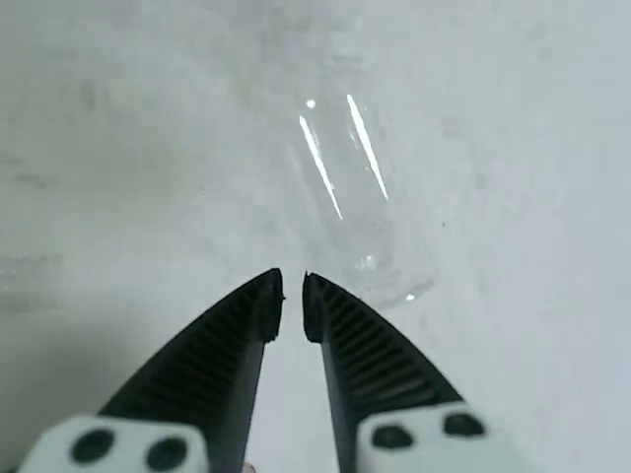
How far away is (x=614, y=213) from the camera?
0.241 meters

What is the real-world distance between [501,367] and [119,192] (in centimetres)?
20.1

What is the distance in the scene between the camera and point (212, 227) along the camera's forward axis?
0.188 meters

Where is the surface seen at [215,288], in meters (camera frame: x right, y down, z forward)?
(-0.040, 0.023, 0.189)

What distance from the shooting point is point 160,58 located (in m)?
0.181

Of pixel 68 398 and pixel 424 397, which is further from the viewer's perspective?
pixel 68 398

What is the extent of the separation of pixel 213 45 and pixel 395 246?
4.67 inches

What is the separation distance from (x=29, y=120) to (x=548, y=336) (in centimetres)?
26.1

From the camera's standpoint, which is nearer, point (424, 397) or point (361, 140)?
point (424, 397)

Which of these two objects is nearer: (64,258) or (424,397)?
(424,397)

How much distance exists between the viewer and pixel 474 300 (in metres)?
0.223

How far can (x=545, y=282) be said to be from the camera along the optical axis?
23.3 cm

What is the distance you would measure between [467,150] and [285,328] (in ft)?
0.398

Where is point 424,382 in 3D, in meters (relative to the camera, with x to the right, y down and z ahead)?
(0.023, 0.031, 0.092)

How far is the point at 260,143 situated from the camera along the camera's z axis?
0.628ft

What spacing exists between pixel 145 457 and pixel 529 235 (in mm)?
211

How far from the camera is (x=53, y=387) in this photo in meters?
0.177

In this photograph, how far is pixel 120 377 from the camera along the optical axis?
18.4cm

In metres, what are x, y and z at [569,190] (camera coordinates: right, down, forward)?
(0.134, -0.022, 0.233)

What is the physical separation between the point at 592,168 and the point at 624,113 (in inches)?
1.48

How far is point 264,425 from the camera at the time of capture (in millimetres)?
197

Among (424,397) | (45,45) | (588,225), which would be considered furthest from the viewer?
(588,225)

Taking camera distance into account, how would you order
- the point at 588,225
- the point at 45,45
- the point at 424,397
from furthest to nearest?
1. the point at 588,225
2. the point at 45,45
3. the point at 424,397
